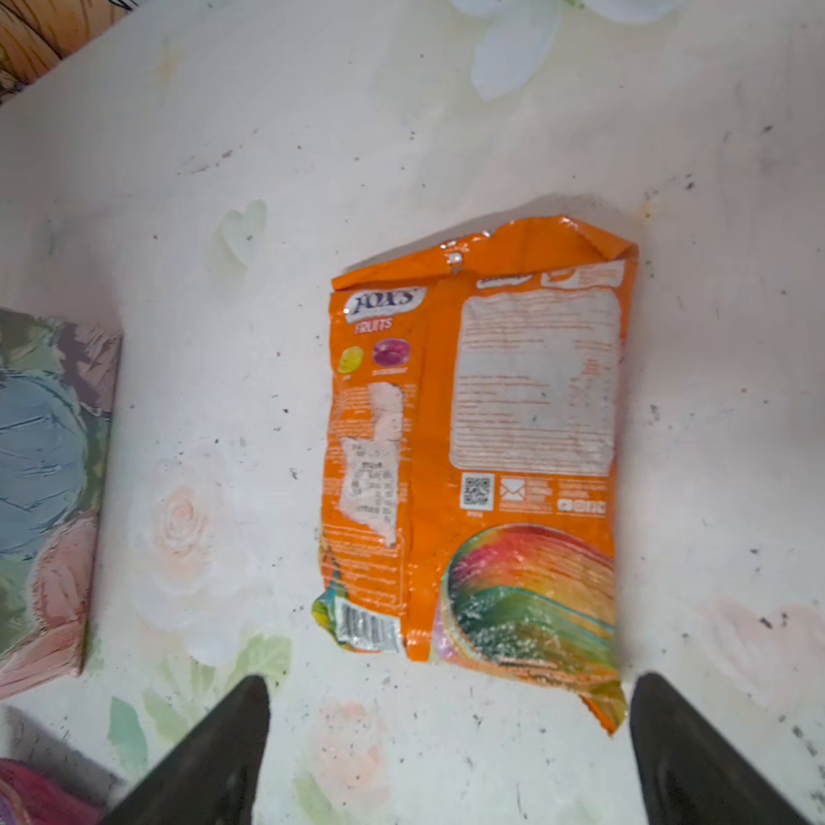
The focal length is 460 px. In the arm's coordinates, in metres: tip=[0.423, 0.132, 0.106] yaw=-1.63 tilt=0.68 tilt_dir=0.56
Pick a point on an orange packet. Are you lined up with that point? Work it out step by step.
Orange packet: pixel (479, 331)
Where the gripper would land, going straight down: (537, 608)
Error right in the picture ≈ -0.021 m
Error up in the picture ≈ 0.091 m
Picture right, in the arm's axes = (cos(yaw), sin(yaw)) = (cos(-1.63), sin(-1.63)) = (-0.059, -0.998)
Picture up, in the arm's axes = (-sin(yaw), cos(yaw)) = (0.998, -0.059)
Move = error right · picture right + error up · picture up = -0.021 · (-0.059, -0.998) + 0.091 · (0.998, -0.059) = (0.092, 0.016) m
Goal = tip + move = (0.423, 0.132) + (0.092, 0.016) = (0.515, 0.148) m
Length of the move = √(0.092² + 0.016²) = 0.093 m
Lined up (within 0.02 m)? 0.093 ≥ 0.02, so no
